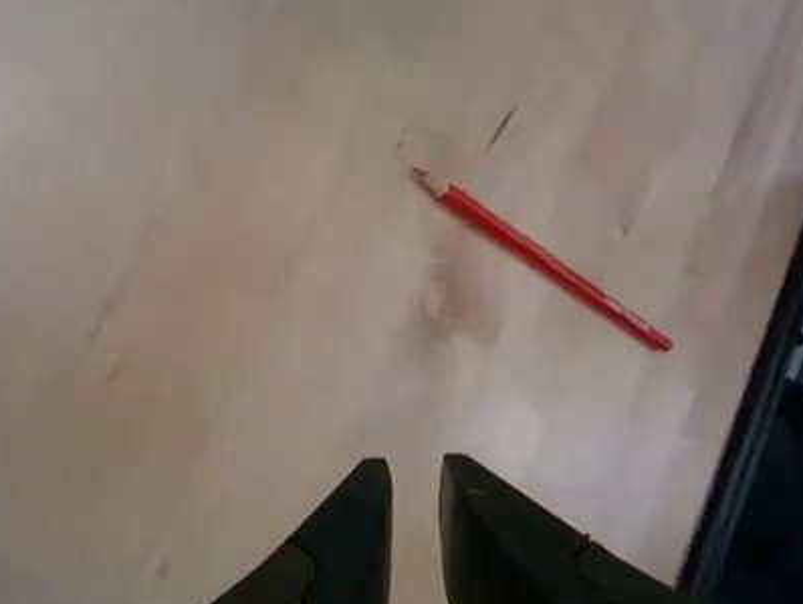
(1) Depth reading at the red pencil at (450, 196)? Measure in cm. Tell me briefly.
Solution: Looks like 26.0 centimeters.
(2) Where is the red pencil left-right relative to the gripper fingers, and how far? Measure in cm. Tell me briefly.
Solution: 3.4 centimeters right, more or less.
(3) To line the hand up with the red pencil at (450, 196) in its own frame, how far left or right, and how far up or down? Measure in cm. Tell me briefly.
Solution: It's 3.4 centimeters right and 3.1 centimeters up.
